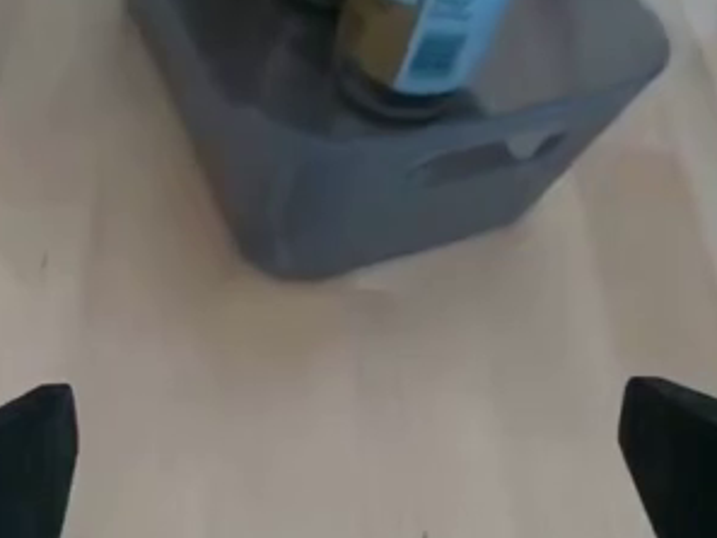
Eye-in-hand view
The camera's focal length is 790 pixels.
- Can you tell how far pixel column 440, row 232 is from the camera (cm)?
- around 28 cm
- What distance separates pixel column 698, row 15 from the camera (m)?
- around 0.41 m
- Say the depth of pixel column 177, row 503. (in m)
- around 0.22 m
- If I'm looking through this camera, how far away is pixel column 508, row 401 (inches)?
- around 11 in
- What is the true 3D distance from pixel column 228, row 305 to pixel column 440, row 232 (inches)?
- around 3 in
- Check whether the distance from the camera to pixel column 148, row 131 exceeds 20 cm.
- yes
